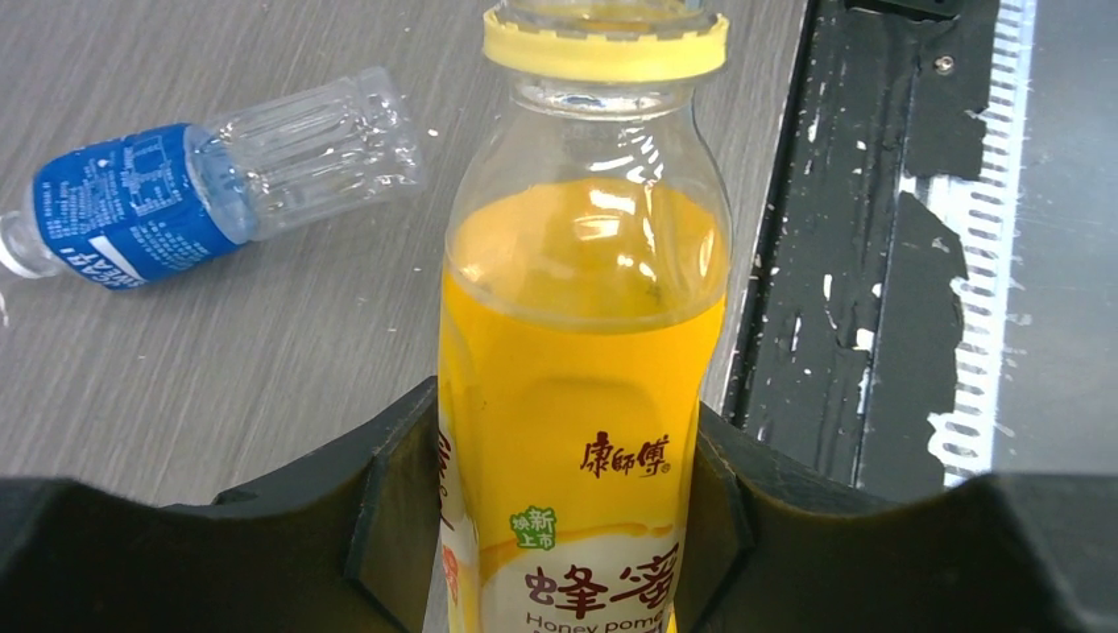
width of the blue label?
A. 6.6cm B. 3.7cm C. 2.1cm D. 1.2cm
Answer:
A. 6.6cm
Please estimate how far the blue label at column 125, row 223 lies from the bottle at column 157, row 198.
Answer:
1.7cm
